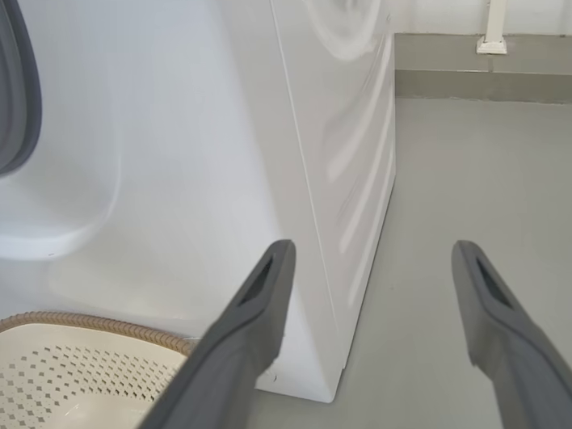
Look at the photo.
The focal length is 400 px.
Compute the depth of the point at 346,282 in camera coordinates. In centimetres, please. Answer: about 40.6 cm
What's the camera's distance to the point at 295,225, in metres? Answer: about 0.262 m
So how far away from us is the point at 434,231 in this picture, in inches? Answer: about 22.7 in
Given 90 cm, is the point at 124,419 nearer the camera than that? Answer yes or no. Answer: yes
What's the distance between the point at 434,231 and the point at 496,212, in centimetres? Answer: about 10.9 cm
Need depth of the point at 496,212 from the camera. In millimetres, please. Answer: about 578 mm
